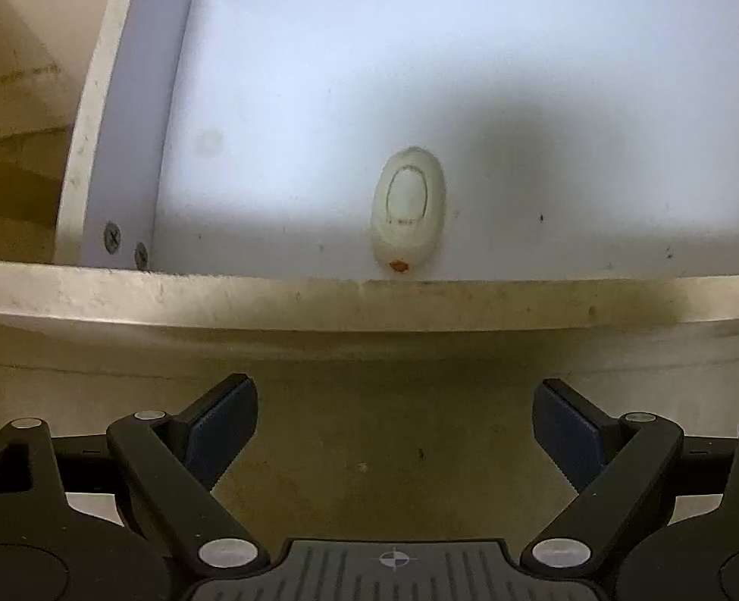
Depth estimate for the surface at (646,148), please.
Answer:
0.257 metres
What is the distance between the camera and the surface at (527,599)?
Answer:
0.054 metres
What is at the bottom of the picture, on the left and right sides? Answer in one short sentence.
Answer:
They are the black fingers of a robot gripper, with dark pads at the tips.
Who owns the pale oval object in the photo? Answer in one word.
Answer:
Unknown
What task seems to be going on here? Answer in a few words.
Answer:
Possibly picking up or placing an item
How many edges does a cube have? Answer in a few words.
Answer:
It has twelve edges
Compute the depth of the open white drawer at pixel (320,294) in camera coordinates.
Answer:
0.157 metres
